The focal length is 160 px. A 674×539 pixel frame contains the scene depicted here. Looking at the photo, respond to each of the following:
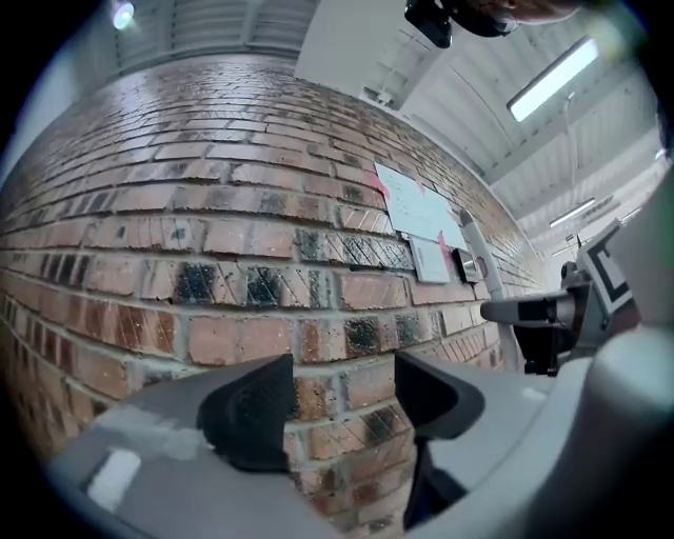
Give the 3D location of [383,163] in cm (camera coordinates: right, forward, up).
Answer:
(11.5, 37.1, 29.8)

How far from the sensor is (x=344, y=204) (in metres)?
0.257

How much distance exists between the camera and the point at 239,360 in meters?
0.134

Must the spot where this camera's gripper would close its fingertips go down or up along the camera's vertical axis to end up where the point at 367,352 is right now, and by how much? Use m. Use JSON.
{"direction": "down", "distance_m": 0.044}

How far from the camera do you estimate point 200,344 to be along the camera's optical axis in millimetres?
123

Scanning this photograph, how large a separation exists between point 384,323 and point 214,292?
21.2 cm

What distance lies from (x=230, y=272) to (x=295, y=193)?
6.01 inches

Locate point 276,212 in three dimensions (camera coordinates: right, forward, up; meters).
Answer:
(-0.090, 0.205, 0.087)

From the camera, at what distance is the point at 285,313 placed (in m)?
0.168

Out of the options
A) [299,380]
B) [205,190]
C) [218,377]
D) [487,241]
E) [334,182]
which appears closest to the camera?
[218,377]

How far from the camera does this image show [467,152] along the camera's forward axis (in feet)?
3.981

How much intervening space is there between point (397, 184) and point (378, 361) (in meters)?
0.383

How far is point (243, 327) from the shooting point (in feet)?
0.480

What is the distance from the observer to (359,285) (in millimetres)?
215

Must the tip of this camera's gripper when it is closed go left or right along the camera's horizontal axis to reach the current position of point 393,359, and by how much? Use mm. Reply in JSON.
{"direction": "right", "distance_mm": 62}

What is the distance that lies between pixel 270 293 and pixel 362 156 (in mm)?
388

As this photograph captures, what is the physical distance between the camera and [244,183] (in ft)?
0.660

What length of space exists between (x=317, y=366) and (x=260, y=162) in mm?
323

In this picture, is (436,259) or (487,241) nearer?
(436,259)

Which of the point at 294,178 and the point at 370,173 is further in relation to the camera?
the point at 370,173

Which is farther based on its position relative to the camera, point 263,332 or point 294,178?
point 294,178

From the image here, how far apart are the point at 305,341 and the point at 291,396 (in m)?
0.087

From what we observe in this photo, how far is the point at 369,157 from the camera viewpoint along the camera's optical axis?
0.355 m

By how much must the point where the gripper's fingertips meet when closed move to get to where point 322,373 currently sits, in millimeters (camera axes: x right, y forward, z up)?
(-28, 49, -56)

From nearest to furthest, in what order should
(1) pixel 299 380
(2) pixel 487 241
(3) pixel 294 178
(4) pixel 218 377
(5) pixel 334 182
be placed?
1. (4) pixel 218 377
2. (1) pixel 299 380
3. (3) pixel 294 178
4. (5) pixel 334 182
5. (2) pixel 487 241

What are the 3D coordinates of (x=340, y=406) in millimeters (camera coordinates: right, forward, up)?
(-1, 151, -152)

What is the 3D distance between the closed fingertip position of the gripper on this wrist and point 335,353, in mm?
74
